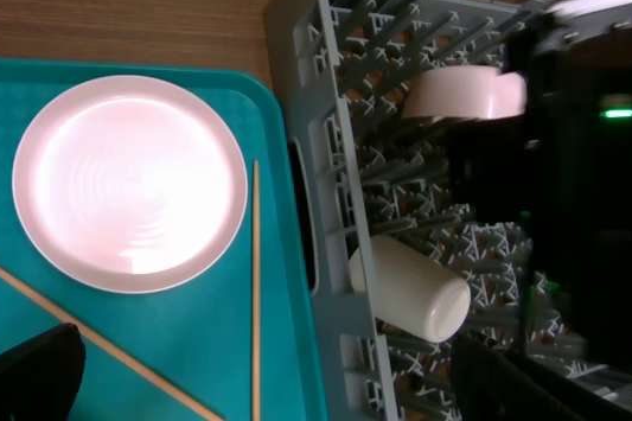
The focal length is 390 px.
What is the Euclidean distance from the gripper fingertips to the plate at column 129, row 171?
27.8 centimeters
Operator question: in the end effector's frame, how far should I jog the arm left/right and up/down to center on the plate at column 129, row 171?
12.1 centimeters to the left; 4.7 centimeters down
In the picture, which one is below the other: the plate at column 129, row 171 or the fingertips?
the fingertips
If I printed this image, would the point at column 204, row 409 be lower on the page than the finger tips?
yes
